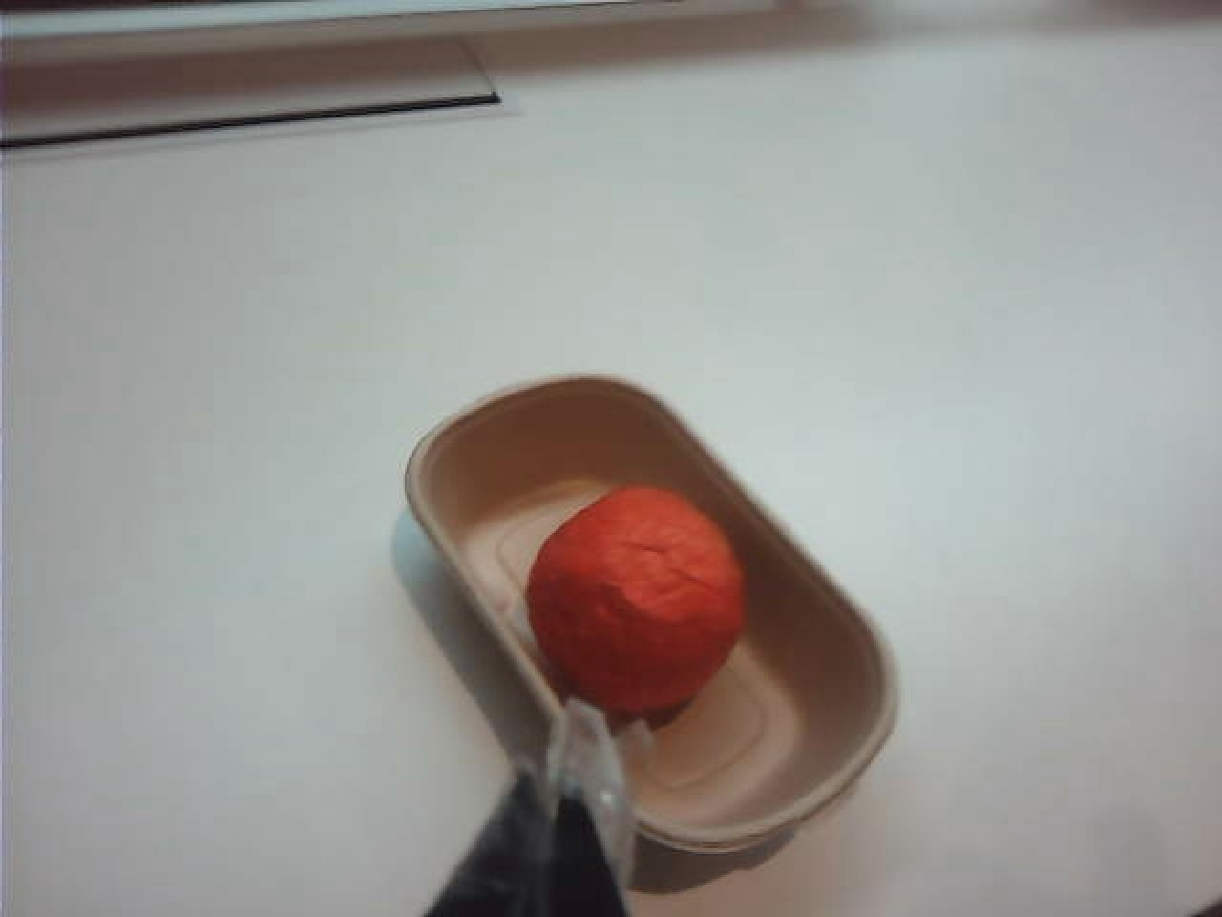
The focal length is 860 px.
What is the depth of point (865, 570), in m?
0.37
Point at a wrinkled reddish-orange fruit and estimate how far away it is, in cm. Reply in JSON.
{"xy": [634, 591], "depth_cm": 27.0}
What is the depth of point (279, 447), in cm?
37.6
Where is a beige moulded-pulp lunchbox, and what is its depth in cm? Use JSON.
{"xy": [795, 715], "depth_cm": 31.1}
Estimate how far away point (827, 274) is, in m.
0.51
